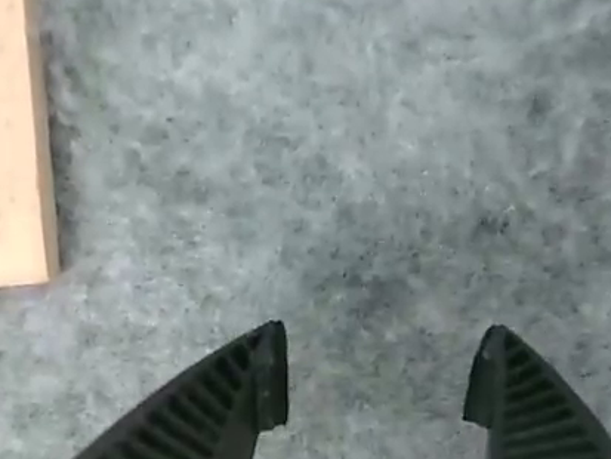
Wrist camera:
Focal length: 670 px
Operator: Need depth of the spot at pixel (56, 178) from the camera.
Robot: The depth is 5.7in.
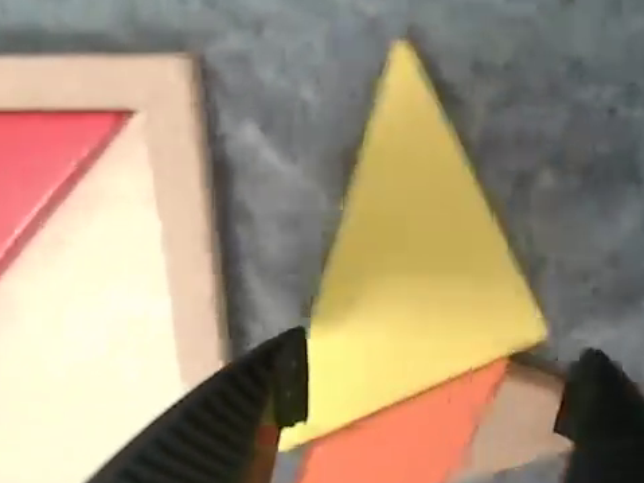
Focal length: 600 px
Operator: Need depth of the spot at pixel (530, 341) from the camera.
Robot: The depth is 5.0in.
